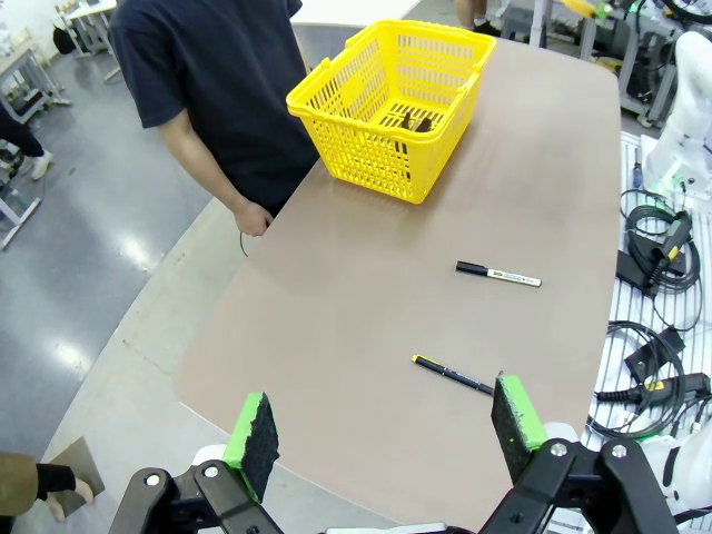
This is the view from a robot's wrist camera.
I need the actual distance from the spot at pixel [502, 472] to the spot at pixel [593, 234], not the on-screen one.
Somewhere around 43.1 centimeters.
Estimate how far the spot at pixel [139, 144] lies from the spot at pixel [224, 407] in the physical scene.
I get 258.7 centimeters.
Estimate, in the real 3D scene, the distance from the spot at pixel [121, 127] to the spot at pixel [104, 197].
That's roughly 80.2 centimeters.
